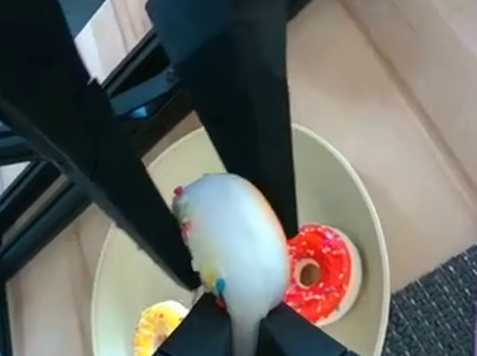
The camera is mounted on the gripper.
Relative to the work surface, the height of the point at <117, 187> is 16.0 cm.
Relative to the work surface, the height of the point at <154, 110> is 2.5 cm.
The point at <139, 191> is 15.5 cm above the work surface.
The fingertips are 13.0 cm off the work surface.
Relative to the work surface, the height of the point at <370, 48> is 0.0 cm.
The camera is 22.1 cm above the work surface.
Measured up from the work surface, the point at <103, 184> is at 16.3 cm.
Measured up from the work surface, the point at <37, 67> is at 18.3 cm.
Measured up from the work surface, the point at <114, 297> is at 1.8 cm.
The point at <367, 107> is 0.0 cm above the work surface.
